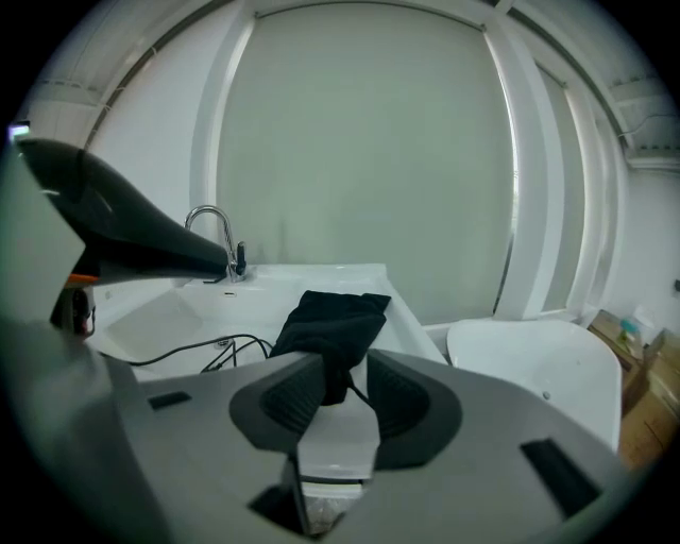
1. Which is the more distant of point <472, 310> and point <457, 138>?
Point <472, 310> is further away.
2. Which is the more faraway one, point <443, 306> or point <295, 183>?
Point <443, 306> is more distant.
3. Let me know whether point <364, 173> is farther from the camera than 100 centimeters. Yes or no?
no
